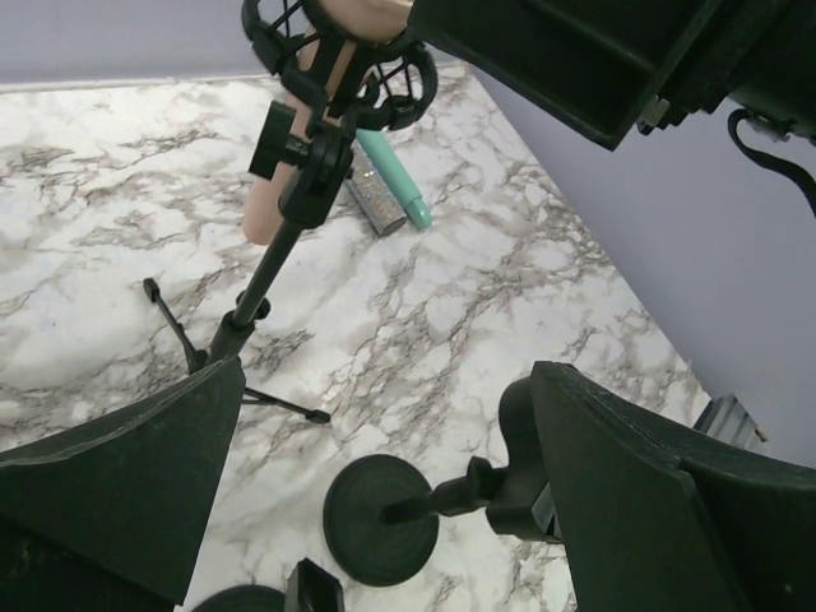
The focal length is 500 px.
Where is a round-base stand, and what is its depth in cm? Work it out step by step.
Pixel: (378, 553)
Edges: (380, 455), (380, 585)
Size in pixels = 585 − 455 = 130 px
True size ≈ 10.7 cm
Distance = focal length × true size / size in pixels = 500 × 10.7 / 130 = 41.2 cm
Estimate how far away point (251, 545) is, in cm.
38.7
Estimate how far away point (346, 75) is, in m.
0.225
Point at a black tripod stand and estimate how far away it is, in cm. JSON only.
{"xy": [370, 107], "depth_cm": 21.8}
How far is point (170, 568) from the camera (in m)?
0.103
